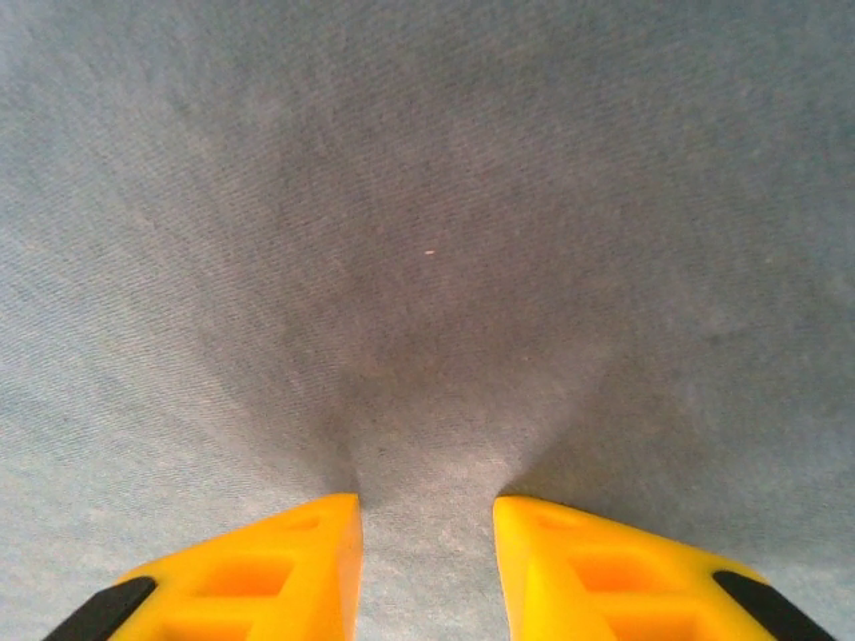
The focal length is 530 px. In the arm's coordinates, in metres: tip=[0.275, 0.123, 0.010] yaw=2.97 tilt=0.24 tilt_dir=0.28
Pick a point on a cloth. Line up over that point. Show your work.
Cloth: at (425, 257)
Spot straight below the gripper: (431, 512)
Error right in the image ≈ 0.000 m
Error up in the image ≈ 0.051 m
Image right, in the arm's axes = (cos(yaw), sin(yaw)) = (cos(2.97), sin(2.97)) = (-0.985, 0.171)
Image up, in the arm's axes = (-sin(yaw), cos(yaw)) = (-0.171, -0.985)
Move = error right · image right + error up · image up = 0.000 · (-0.985, 0.171) + 0.051 · (-0.171, -0.985) = (-0.009, -0.050) m
New position = tip + move = (0.275, 0.123) + (-0.009, -0.050) = (0.266, 0.073) m
Length of the move = √((-0.009)² + (-0.050)²) = 0.051 m
Lined up already (within 0.02 m)? 0.051 ≥ 0.02, so no
